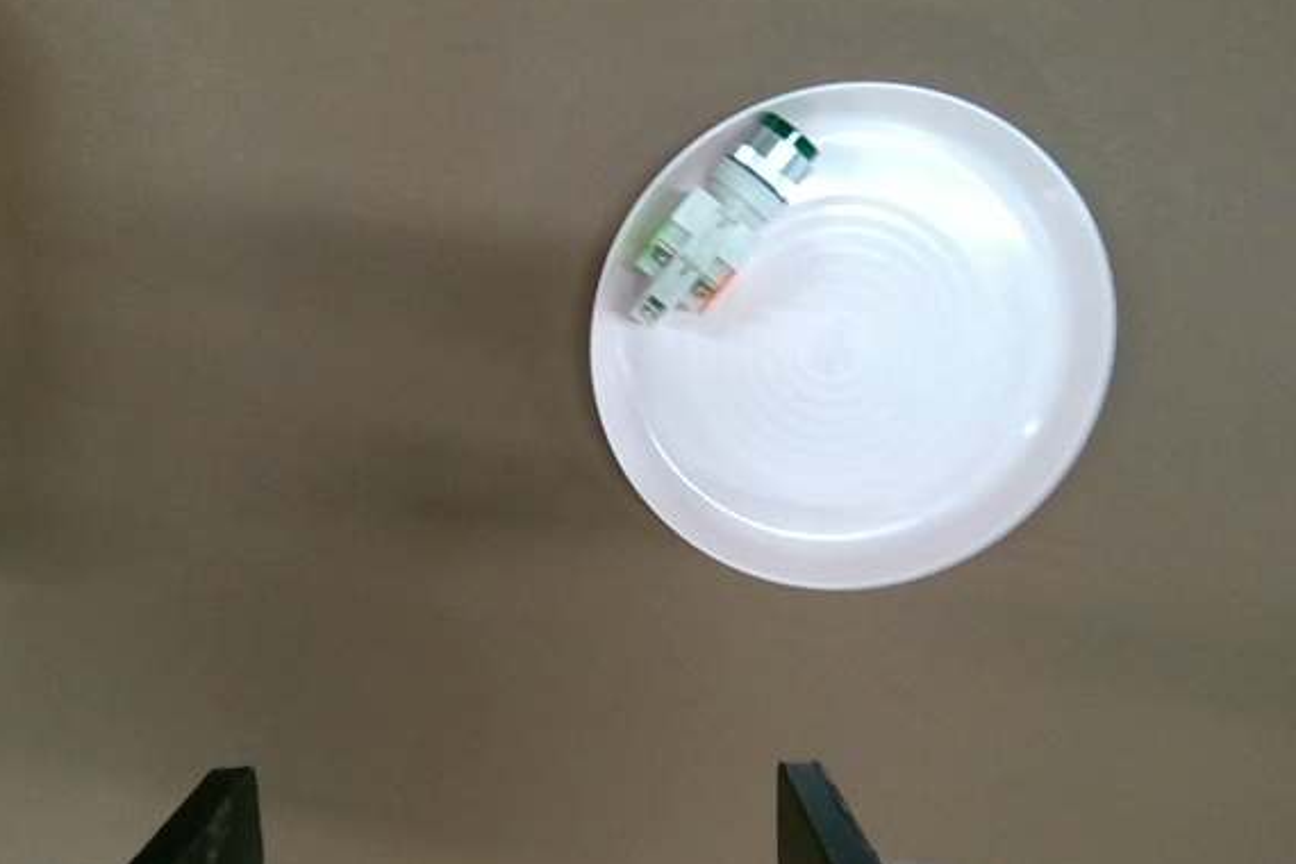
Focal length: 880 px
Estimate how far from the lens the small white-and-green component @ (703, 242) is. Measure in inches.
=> 11.7 in
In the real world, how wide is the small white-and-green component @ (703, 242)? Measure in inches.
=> 1.1 in
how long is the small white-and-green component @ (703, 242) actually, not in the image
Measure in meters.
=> 0.082 m
